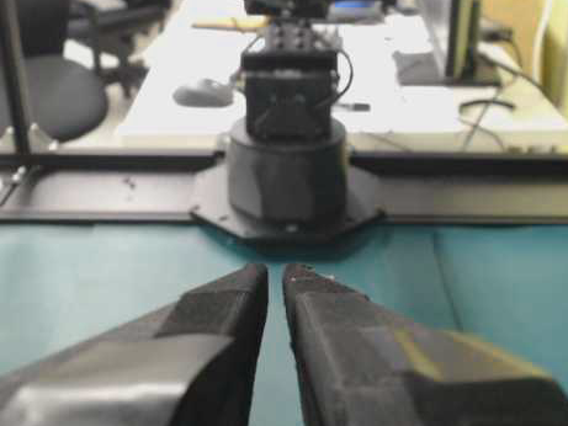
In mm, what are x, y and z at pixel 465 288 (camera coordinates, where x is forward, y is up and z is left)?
(629, -60, -143)

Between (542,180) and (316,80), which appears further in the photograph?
(542,180)

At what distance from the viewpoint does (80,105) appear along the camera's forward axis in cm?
153.9

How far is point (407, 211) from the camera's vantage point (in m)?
0.743

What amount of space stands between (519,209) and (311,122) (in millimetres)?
254

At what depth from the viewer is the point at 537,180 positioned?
0.821 m

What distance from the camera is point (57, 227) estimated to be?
0.706 metres

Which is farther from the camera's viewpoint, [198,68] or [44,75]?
[44,75]

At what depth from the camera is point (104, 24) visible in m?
2.399

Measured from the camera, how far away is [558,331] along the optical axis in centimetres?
58.1

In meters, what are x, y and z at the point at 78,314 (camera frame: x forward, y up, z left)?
(0.591, -0.075, 0.152)

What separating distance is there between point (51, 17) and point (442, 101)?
0.960m

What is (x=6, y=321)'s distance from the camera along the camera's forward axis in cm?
57.8

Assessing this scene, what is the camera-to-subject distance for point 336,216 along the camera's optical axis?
0.695 metres

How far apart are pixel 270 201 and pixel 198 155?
200 millimetres

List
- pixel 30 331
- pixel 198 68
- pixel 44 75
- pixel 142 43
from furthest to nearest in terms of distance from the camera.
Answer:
pixel 142 43, pixel 44 75, pixel 198 68, pixel 30 331

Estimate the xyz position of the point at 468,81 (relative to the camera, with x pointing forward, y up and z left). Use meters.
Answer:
(1.205, 0.196, -0.276)

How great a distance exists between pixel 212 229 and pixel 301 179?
11.2 centimetres

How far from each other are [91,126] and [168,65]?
0.378 meters

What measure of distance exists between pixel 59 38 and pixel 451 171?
116.9cm

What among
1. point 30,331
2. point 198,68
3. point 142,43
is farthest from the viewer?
point 142,43

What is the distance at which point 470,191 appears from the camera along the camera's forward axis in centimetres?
79.1

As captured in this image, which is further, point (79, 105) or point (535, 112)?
point (79, 105)
